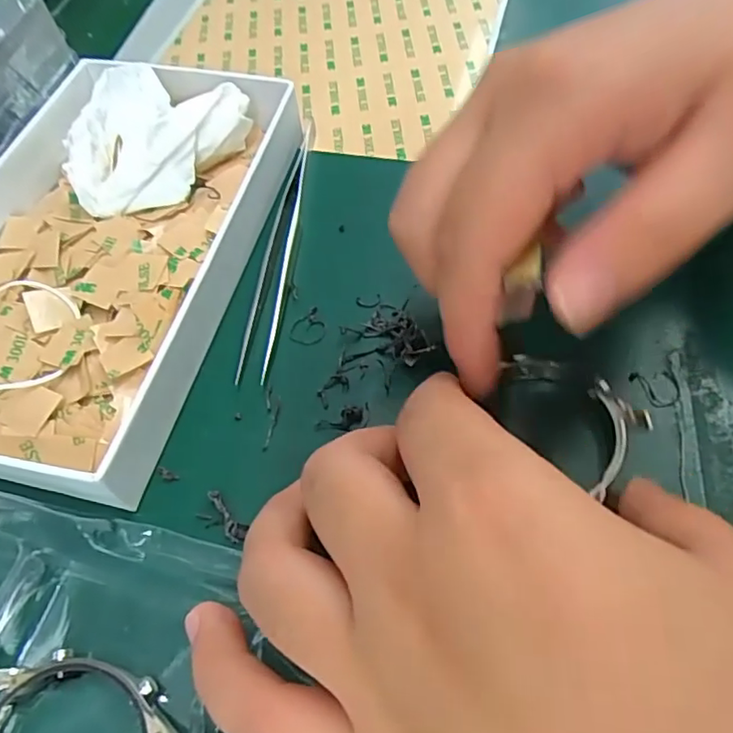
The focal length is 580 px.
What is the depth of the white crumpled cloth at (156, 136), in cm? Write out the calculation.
Edges: (64, 140), (245, 140)
Real size ≈ 7.3 cm
Apparent size = 245 - 64 = 181 px
Depth = focal length · real size / apparent size = 580 · 7.3 / 181 = 23.4 cm
